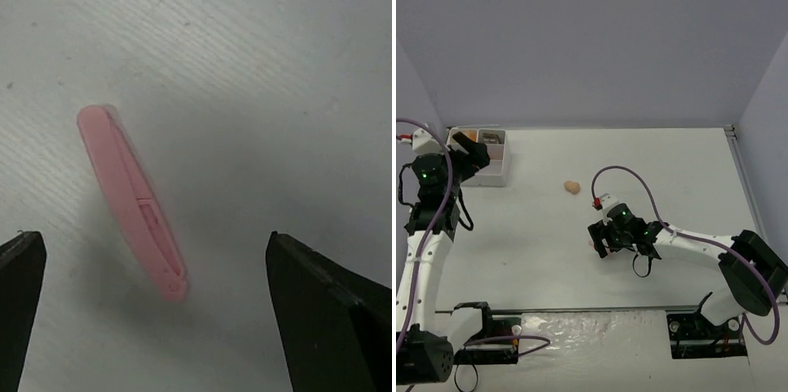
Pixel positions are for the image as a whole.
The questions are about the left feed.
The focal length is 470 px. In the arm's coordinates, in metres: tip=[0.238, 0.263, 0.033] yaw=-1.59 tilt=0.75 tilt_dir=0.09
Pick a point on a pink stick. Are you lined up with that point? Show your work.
Pink stick: at (134, 204)
Spot straight below the gripper: (161, 223)
Offset right in the picture ≈ -0.010 m
Offset up in the picture ≈ 0.007 m
Picture right, in the arm's axes = (cos(yaw), sin(yaw)) = (cos(-1.59), sin(-1.59)) = (-0.019, -1.000)
Picture up, in the arm's axes = (-sin(yaw), cos(yaw)) = (1.000, -0.019)
Move = offset right · picture right + offset up · picture up = -0.010 · (-0.019, -1.000) + 0.007 · (1.000, -0.019) = (0.007, 0.010) m
Target = tip + move = (0.238, 0.263) + (0.007, 0.010) = (0.245, 0.273) m
Length of the move = √(0.007² + 0.010²) = 0.012 m
Lined up (within 0.02 m)? 0.012 < 0.02, so yes
